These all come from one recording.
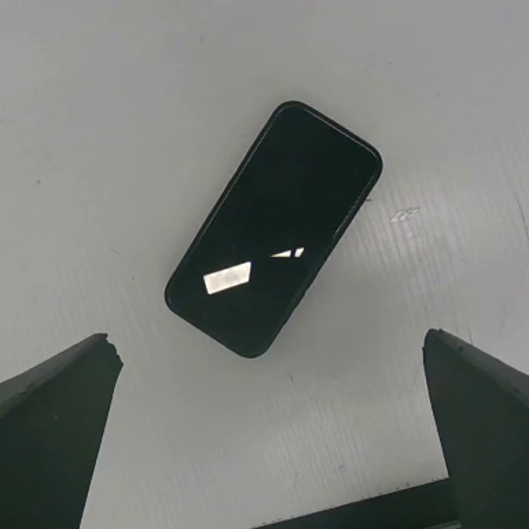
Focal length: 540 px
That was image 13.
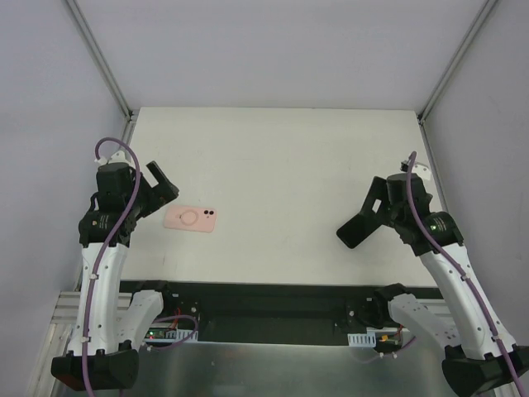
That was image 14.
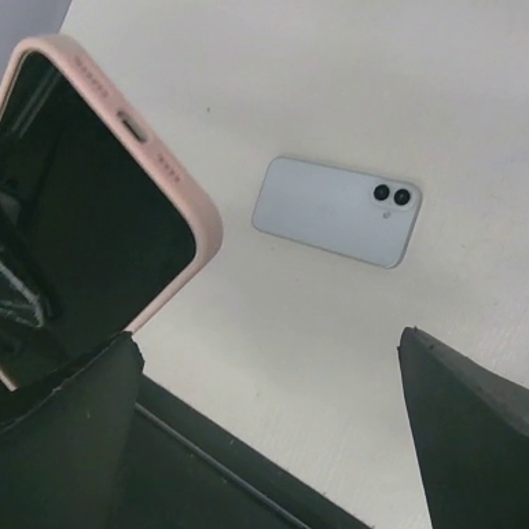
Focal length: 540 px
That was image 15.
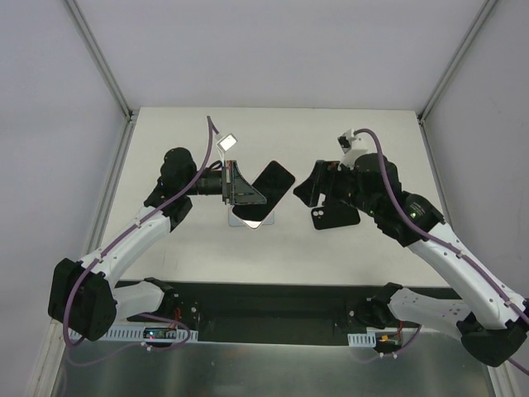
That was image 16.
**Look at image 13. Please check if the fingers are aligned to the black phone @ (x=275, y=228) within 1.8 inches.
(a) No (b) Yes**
a

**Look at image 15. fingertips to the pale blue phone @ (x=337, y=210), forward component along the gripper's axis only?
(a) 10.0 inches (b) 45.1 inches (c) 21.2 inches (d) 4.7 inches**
a

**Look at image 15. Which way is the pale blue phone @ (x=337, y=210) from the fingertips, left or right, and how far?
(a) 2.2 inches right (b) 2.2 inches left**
a

